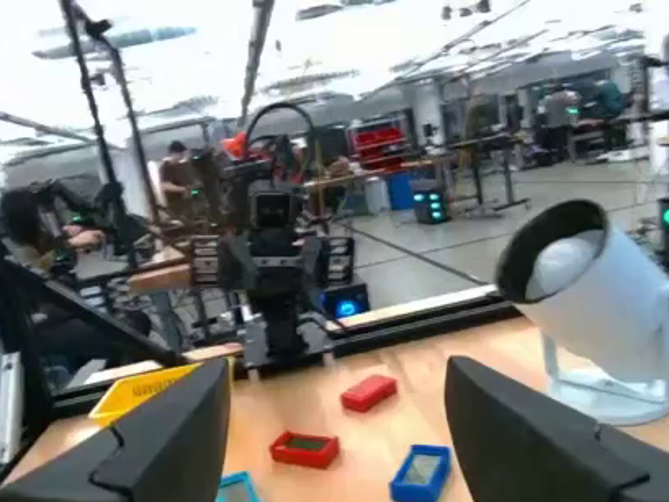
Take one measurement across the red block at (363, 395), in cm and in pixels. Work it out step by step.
True size ≈ 6.5 cm
Edge pixels: (346, 407), (392, 378)
Size in pixels = √((392 - 346)² + (407 - 378)²) = 54 px
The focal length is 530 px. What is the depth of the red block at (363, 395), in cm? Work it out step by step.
Depth = focal length · true size / size in pixels = 530 · 6.5 / 54 = 63.8 cm
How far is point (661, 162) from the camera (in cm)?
384.5
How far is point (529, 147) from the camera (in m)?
5.296
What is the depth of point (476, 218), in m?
5.699
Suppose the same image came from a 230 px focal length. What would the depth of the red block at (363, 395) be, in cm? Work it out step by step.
Depth = focal length · true size / size in pixels = 230 · 6.5 / 54 = 27.7 cm
